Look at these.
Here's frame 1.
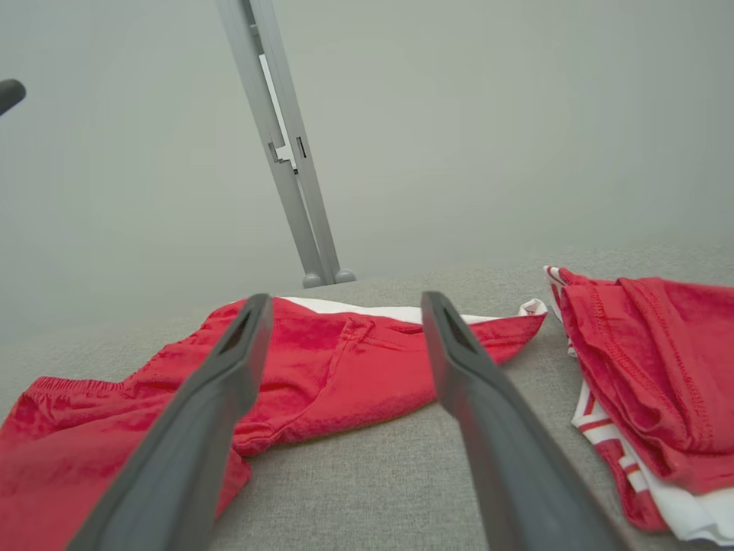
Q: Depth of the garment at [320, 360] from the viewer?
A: 27.1cm from the camera.
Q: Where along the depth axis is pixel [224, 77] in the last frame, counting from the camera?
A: It's roughly 59.9cm from the lens.
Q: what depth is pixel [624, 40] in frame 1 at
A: Looks like 56.1cm.
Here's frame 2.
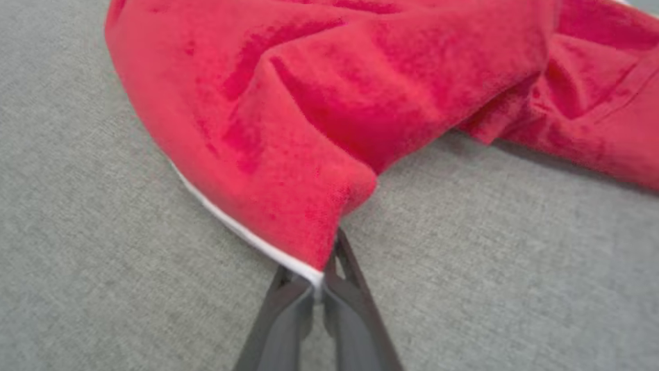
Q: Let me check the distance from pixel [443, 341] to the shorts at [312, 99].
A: About 8.9cm.
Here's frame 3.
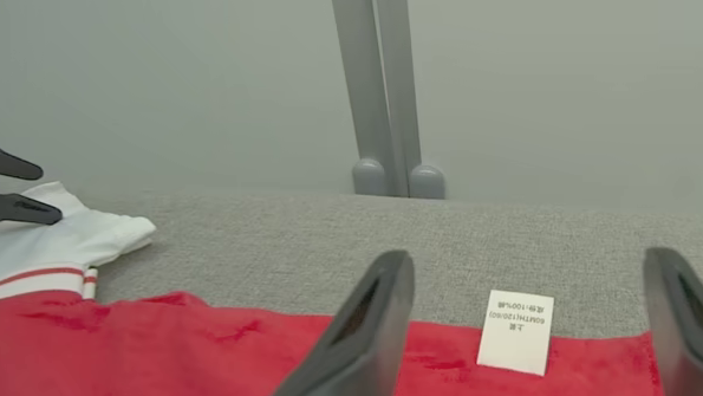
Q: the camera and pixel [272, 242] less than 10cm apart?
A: No.
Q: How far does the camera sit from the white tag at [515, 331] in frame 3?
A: That's 22.2cm.
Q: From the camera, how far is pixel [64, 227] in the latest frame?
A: 35.0cm from the camera.
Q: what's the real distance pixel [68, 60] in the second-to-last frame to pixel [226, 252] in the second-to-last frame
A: I'd say 16.6cm.
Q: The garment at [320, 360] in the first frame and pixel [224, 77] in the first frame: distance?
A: It's about 54.7cm.
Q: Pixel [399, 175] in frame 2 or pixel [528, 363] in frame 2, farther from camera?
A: Pixel [399, 175] in frame 2 is further.
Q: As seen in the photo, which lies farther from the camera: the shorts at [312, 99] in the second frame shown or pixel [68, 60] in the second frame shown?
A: Pixel [68, 60] in the second frame shown, it's more distant.
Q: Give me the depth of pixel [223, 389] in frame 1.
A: 7.6cm, roughly.
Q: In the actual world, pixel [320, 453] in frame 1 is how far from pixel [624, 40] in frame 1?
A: Around 68.6cm.
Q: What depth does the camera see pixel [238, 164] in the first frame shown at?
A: About 66.6cm.
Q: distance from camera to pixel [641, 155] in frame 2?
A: Roughly 13.2cm from the viewpoint.
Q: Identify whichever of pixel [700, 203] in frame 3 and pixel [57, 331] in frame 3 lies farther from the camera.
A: My answer is pixel [700, 203] in frame 3.
